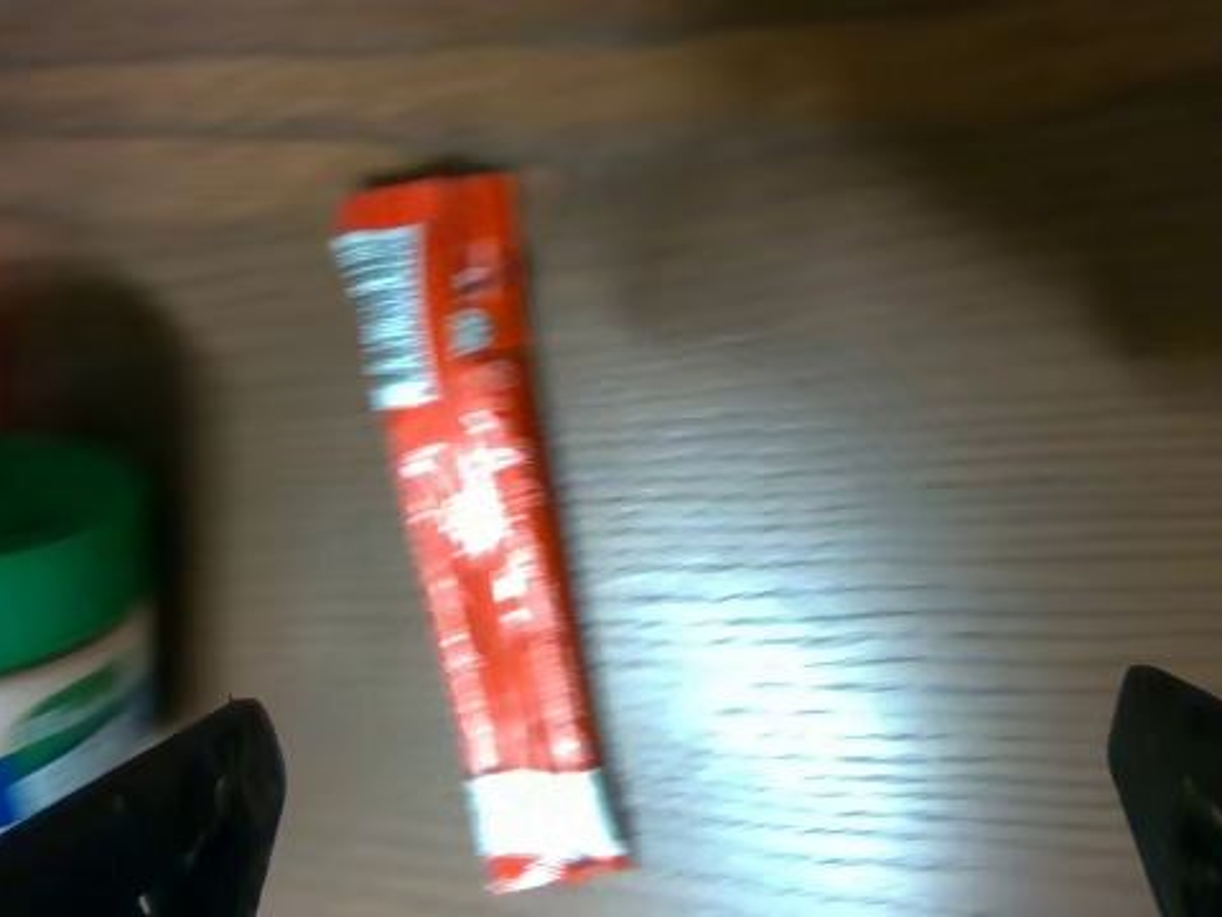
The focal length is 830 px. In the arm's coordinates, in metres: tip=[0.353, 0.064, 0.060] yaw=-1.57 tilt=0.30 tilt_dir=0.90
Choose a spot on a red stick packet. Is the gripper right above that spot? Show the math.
Red stick packet: pixel (431, 243)
Going straight down, the gripper lands at: (762, 550)
Offset right in the picture ~ -0.060 m
Offset up in the picture ~ 0.058 m
Picture right, in the arm's axes = (cos(yaw), sin(yaw)) = (cos(-1.57), sin(-1.57)) = (0.001, -1.000)
Picture up, in the arm's axes = (-sin(yaw), cos(yaw)) = (1.000, 0.001)
Move = offset right * picture right + offset up * picture up = -0.060 * (0.001, -1.000) + 0.058 * (1.000, 0.001) = (0.058, 0.060) m
Goal = tip + move = (0.353, 0.064) + (0.058, 0.060) = (0.411, 0.124) m
Distance to move = sqrt(0.058**2 + 0.060**2) = 0.083 m
Lined up (within 0.02 m)? 0.083 >= 0.02, so no
